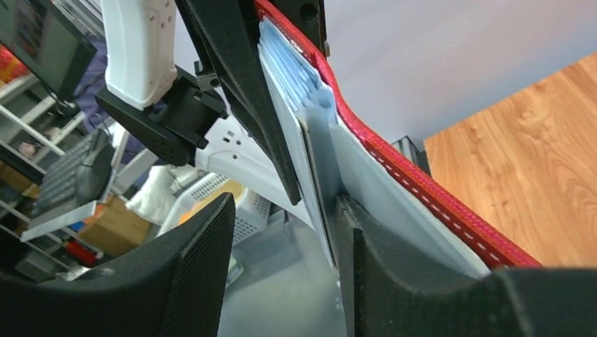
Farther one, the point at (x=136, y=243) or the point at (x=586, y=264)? The point at (x=136, y=243)
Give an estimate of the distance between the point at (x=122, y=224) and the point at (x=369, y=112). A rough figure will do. 3868 millimeters
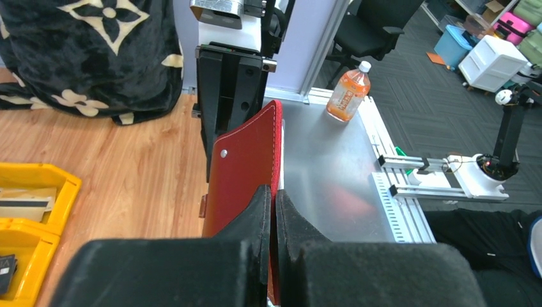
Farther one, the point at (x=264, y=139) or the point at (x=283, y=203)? The point at (x=264, y=139)
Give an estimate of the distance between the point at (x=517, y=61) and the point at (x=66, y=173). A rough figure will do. 4164 millimeters
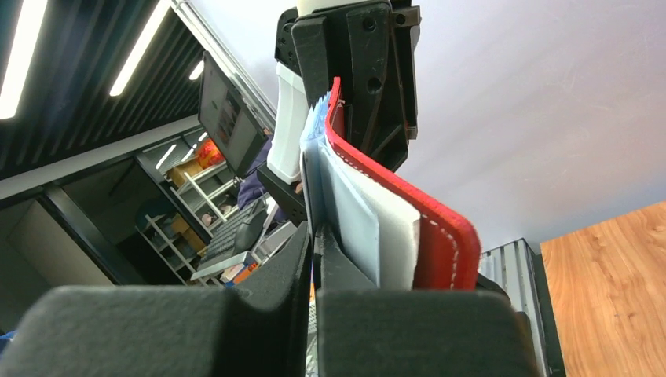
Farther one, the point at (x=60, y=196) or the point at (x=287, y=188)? The point at (x=60, y=196)
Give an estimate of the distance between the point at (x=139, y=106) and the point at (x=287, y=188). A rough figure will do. 4210 millimeters
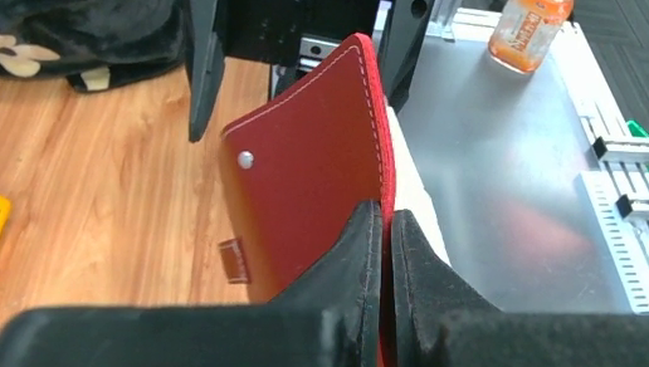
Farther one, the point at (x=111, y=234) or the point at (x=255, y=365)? The point at (x=111, y=234)
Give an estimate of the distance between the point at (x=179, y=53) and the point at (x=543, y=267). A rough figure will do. 576 millimeters
